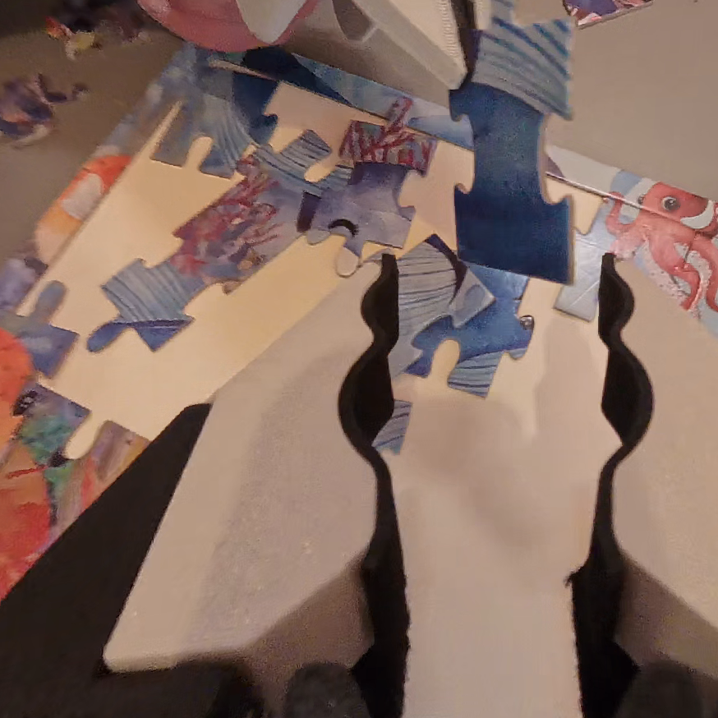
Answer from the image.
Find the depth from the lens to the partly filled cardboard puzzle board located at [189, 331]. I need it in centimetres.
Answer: Approximately 24.3 centimetres
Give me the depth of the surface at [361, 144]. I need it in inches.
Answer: Approximately 9.8 inches
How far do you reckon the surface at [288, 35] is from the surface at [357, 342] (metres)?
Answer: Approximately 0.213 metres
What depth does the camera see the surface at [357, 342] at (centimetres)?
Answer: Approximately 10.6 centimetres
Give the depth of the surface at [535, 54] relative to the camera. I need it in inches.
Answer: Approximately 4.4 inches
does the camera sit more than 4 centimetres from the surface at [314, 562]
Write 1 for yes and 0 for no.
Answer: 1
